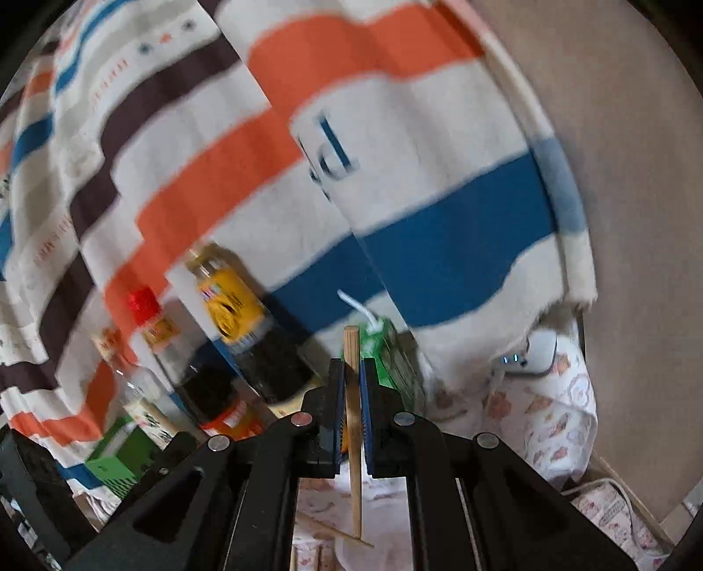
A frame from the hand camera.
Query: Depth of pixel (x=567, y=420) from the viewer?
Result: 23 cm.
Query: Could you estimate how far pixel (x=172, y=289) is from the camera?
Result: 26 cm.
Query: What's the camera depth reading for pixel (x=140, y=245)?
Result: 24 cm.
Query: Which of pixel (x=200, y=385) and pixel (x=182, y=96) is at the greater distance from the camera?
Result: Pixel (x=200, y=385).
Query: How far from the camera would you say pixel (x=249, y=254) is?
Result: 22 cm.
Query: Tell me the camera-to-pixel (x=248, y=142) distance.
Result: 19 cm.
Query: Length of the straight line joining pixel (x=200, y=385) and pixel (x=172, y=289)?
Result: 12 cm.
